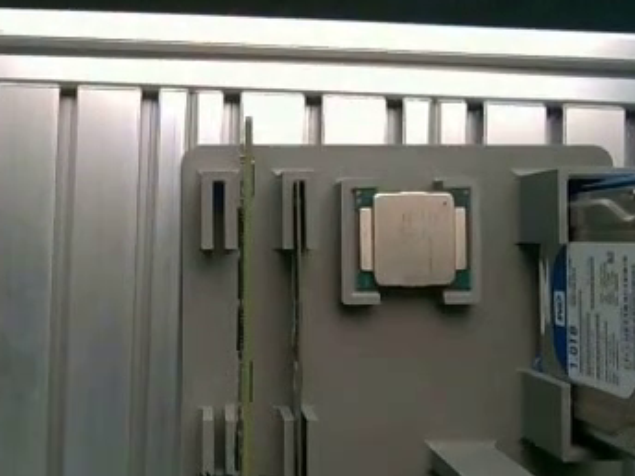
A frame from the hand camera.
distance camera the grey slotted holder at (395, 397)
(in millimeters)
353 mm
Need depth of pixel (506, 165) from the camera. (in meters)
0.366 m
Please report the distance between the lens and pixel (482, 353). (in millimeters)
361 mm
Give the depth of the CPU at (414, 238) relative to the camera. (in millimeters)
342 mm
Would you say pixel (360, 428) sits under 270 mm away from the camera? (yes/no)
no
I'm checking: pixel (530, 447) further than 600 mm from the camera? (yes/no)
no
